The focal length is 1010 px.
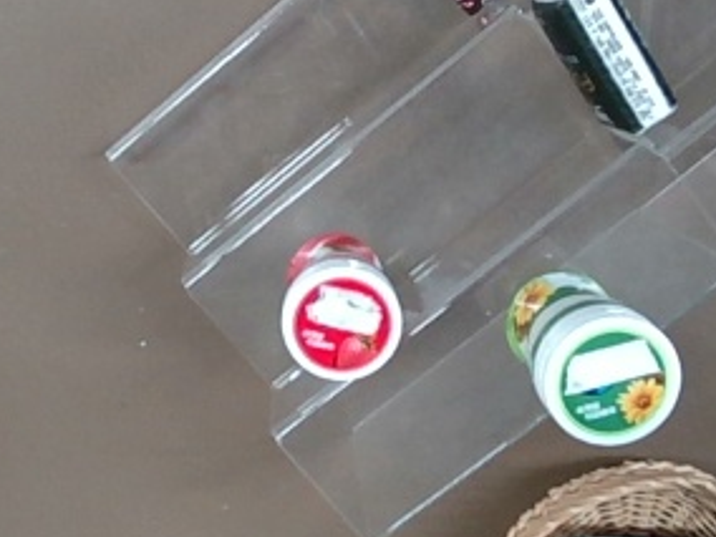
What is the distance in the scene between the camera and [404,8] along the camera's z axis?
1.891ft

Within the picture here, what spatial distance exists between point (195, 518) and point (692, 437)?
0.319 m

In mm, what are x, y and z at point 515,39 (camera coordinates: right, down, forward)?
(91, -133, 581)

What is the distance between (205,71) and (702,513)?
0.404 metres

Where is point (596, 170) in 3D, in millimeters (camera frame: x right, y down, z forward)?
(140, -58, 595)

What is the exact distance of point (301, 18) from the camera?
0.571m

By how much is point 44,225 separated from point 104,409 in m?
0.123

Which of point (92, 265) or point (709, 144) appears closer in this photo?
point (709, 144)

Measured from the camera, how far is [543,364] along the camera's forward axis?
0.387 meters

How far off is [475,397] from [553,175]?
0.472 ft

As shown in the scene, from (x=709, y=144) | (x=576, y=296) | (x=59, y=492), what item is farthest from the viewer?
(x=59, y=492)

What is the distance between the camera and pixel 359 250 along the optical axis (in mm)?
426

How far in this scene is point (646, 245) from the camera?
51.7 cm

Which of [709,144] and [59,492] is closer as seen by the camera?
[709,144]

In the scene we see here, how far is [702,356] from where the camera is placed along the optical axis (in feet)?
2.104

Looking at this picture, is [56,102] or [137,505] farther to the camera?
[137,505]

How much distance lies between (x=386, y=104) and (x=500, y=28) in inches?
3.07

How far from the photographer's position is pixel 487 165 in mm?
602

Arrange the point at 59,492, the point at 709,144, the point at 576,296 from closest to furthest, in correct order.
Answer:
the point at 576,296 < the point at 709,144 < the point at 59,492

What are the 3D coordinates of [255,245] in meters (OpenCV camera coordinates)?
(-0.060, -0.013, 0.582)

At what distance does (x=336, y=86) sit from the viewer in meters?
0.585

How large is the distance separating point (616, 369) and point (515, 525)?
308mm

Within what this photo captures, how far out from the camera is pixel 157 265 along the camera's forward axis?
0.607m
